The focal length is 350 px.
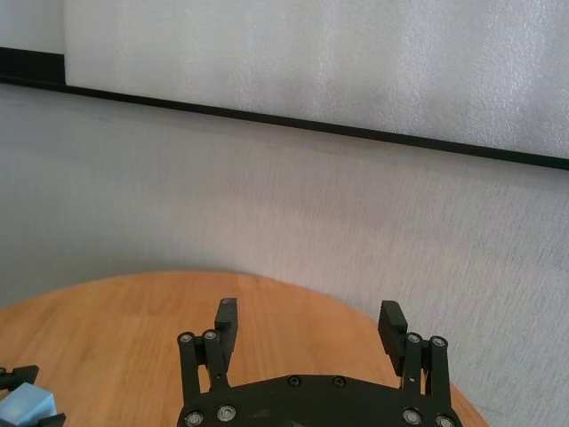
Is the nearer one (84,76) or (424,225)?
(424,225)

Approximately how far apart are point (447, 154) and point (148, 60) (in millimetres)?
408

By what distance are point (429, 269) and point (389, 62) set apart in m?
0.267

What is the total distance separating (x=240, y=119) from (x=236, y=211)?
0.144m

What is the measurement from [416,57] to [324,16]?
11.3cm

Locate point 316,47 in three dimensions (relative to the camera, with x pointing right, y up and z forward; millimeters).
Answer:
(37, 197, 410)

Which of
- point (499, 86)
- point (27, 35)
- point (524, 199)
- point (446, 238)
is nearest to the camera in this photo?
point (499, 86)

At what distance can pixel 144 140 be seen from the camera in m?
0.554

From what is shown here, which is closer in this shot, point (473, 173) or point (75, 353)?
point (75, 353)

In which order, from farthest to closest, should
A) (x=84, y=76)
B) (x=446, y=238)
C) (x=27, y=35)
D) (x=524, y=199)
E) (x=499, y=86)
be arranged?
(x=27, y=35) > (x=84, y=76) > (x=446, y=238) > (x=524, y=199) > (x=499, y=86)

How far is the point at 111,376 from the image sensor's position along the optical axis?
1.135 ft

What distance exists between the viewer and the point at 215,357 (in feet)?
0.430

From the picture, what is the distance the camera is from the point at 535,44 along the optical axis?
0.343 meters

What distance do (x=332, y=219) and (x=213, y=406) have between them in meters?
0.406

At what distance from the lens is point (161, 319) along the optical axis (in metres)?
0.434

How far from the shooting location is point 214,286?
516mm

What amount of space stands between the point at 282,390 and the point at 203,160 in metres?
0.464

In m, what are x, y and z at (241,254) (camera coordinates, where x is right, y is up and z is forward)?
(-0.069, -0.063, 0.561)

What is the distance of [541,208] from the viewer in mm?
405

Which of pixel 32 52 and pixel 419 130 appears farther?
pixel 32 52

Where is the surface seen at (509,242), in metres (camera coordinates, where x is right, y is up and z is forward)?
(0.277, -0.033, 0.428)

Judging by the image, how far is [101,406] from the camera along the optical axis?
31.5 cm

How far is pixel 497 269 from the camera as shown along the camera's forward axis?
0.441 metres
